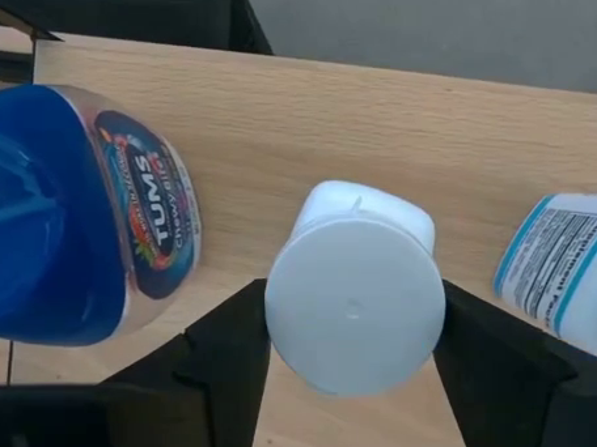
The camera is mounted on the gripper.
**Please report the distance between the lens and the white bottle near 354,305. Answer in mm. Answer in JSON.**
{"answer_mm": 89}

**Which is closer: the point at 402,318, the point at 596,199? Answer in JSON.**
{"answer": "point at 402,318"}

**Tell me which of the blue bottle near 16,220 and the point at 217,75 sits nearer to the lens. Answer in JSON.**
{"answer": "blue bottle near 16,220"}

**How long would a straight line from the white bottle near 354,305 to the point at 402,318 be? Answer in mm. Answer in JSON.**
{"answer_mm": 11}

